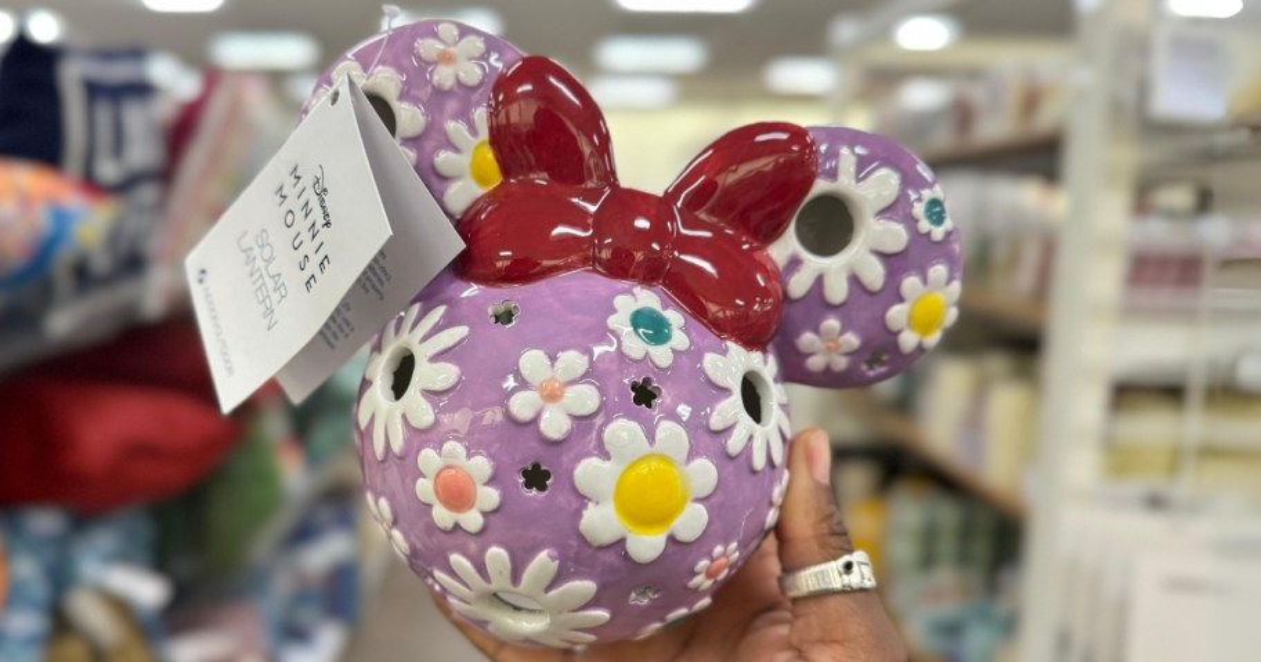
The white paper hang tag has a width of 0.05 meters.
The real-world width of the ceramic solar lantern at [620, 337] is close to 0.14 meters.
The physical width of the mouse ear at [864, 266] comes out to 0.06 meters.
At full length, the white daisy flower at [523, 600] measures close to 0.04 meters.
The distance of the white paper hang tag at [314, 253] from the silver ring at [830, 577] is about 0.15 meters.
